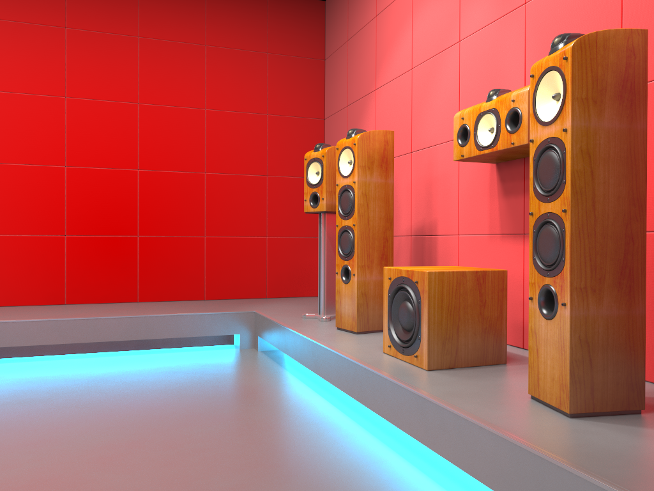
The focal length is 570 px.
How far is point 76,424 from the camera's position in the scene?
2206 mm

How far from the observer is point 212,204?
14.7ft

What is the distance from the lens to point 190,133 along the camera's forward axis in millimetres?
4403

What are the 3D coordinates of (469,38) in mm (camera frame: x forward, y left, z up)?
(2846, -714, 1038)

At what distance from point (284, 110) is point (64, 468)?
11.3 ft

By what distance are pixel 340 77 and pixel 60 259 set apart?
2.51m

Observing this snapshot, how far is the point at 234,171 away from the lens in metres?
4.53

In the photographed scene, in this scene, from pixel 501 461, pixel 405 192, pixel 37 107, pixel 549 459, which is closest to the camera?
pixel 549 459

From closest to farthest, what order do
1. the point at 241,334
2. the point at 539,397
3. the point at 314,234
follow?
the point at 539,397, the point at 241,334, the point at 314,234

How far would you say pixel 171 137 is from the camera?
172 inches

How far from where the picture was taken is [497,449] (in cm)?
138

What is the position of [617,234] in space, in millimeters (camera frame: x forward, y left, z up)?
(1517, -778, 28)

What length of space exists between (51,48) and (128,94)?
59cm

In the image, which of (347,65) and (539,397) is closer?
(539,397)

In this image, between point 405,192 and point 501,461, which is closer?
point 501,461

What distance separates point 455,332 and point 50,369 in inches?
90.8

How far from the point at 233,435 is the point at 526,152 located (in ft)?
5.24

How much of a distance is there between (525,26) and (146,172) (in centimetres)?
292

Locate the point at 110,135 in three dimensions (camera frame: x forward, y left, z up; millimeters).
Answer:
(4201, 1603, 817)

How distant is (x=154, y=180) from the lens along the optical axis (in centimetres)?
431

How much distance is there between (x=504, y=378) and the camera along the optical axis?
193 cm

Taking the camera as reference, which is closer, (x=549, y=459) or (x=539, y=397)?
(x=549, y=459)

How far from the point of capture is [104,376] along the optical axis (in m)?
2.99
